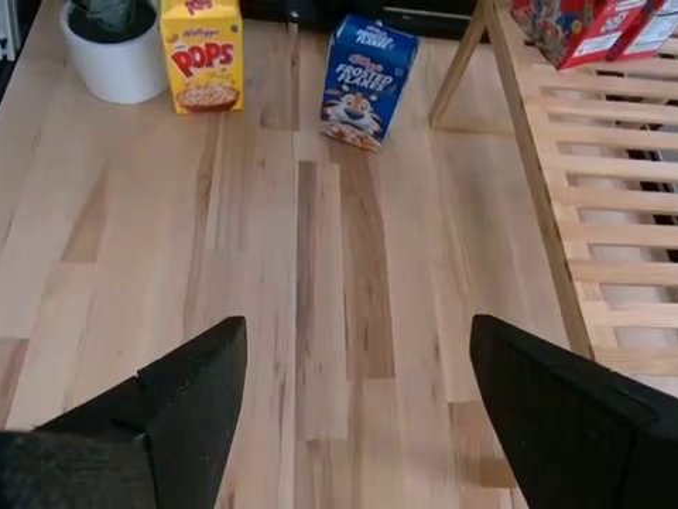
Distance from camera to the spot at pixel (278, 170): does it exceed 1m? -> No
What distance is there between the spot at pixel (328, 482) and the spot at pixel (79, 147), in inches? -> About 15.7in
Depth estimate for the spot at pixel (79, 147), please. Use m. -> About 0.459m
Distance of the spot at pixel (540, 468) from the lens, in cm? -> About 8.0cm
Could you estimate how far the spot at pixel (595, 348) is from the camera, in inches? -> About 10.2in
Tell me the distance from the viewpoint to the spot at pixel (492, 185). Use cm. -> About 51.9cm
